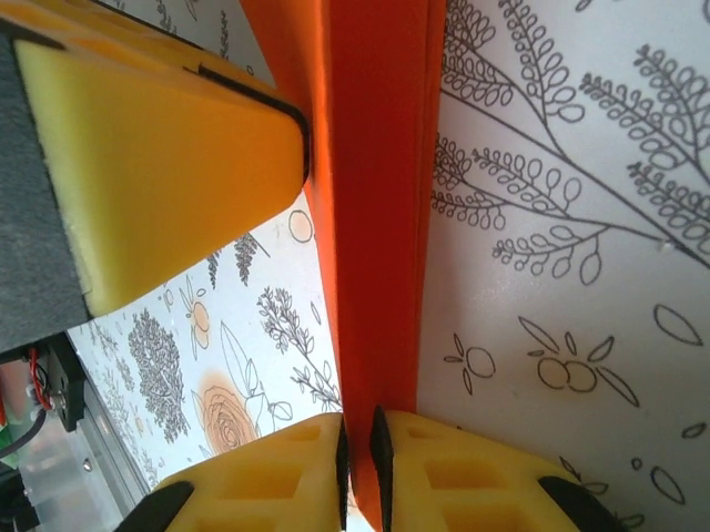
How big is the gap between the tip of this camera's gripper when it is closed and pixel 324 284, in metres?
0.03

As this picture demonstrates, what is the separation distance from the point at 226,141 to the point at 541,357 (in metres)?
0.06

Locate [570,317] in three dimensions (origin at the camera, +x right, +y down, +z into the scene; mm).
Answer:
(32, 8, 65)

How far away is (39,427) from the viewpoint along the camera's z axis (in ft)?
1.20

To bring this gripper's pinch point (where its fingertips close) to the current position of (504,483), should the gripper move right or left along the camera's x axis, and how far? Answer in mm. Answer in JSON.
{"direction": "right", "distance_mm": 21}

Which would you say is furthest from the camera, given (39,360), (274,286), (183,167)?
(39,360)

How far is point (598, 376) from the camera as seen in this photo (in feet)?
0.21

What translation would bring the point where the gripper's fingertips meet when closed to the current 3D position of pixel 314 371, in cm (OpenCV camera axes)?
(-1.2, -0.8, 1.9)

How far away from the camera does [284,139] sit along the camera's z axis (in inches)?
2.81

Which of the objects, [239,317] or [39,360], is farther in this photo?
[39,360]

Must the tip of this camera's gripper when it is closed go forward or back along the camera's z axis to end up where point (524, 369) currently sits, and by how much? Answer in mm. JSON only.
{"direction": "back", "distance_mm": 21}

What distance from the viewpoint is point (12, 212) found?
0.05 metres

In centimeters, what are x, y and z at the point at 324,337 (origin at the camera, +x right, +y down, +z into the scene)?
(-0.8, 1.8, 10.7)

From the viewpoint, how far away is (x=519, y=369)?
0.238 ft

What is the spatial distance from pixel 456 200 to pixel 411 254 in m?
0.01

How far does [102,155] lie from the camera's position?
2.08 inches

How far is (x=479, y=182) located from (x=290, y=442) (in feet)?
0.18

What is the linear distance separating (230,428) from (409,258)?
10.9cm

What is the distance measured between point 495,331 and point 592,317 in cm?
1.6

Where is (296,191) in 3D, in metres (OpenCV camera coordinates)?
(-0.011, -0.013, 0.077)

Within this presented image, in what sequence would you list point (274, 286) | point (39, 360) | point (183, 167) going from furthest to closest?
point (39, 360) → point (274, 286) → point (183, 167)

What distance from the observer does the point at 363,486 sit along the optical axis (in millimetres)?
93

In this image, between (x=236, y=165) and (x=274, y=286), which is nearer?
(x=236, y=165)

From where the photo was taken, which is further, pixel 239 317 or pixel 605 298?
pixel 239 317

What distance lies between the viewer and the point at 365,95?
69 millimetres

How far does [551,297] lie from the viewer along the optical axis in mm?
67

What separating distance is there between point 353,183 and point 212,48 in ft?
0.24
